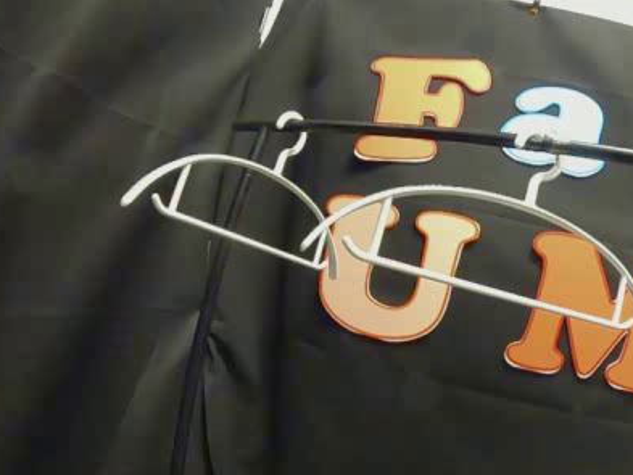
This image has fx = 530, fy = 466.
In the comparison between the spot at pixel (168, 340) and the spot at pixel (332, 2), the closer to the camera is the spot at pixel (168, 340).
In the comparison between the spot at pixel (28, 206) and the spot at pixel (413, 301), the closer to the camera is the spot at pixel (28, 206).
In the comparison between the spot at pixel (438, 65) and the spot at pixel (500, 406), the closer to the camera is the spot at pixel (500, 406).
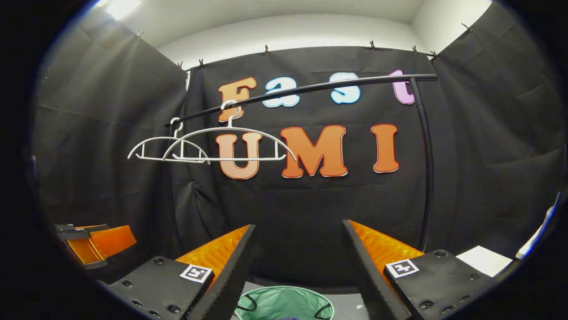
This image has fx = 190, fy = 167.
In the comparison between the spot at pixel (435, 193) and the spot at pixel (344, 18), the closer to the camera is the spot at pixel (435, 193).
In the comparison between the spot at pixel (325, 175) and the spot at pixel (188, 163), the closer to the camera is the spot at pixel (325, 175).
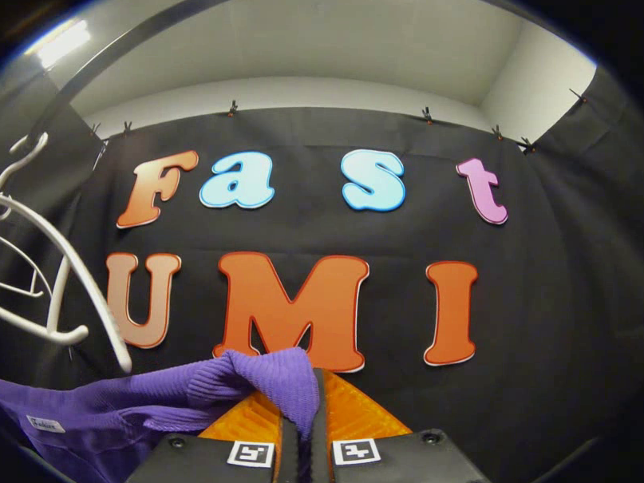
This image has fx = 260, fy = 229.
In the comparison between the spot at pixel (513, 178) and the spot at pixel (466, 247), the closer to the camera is the spot at pixel (466, 247).
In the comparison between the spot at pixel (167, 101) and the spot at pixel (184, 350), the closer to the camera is the spot at pixel (184, 350).
